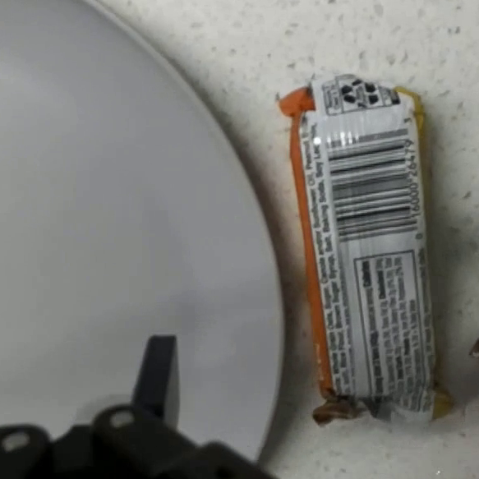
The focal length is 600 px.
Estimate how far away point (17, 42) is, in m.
0.20
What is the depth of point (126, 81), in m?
0.20
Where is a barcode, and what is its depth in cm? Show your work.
Location: (372, 179)
Edge pixels: (366, 136), (381, 234)
Span in the image = sqrt((381 - 366)^2 + (234 - 136)^2) = 99 px
Physical span ≈ 3.1 cm
Depth = focal length * physical span / span in the image = 600 * 3.1 / 99 = 18.8 cm
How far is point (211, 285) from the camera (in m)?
0.22
